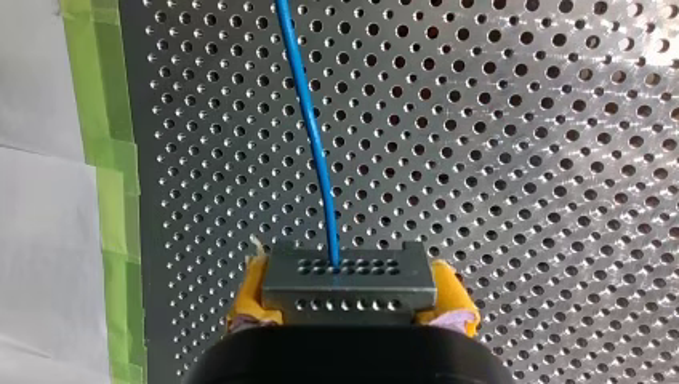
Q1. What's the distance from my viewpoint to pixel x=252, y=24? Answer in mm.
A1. ~348 mm

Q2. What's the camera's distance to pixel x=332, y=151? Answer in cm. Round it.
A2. ~37 cm

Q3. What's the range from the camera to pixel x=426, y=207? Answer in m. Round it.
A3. ~0.37 m

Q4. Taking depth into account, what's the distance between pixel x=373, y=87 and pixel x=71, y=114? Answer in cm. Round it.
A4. ~26 cm

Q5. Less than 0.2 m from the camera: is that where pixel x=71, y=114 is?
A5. No

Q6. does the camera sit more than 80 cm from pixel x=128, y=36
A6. No

